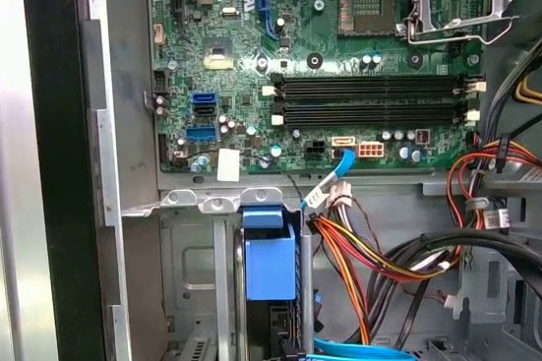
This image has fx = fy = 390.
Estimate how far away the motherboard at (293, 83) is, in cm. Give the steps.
Real size ~ 24.1 cm
Endpoints: (153, 83), (483, 83)
Size in pixels = 483 - 153 = 330 px
Depth = focal length * real size / size in pixels = 390 * 24.1 / 330 = 28.5 cm
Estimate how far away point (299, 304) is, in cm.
17.9
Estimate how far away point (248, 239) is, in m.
0.167
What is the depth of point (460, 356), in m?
0.318
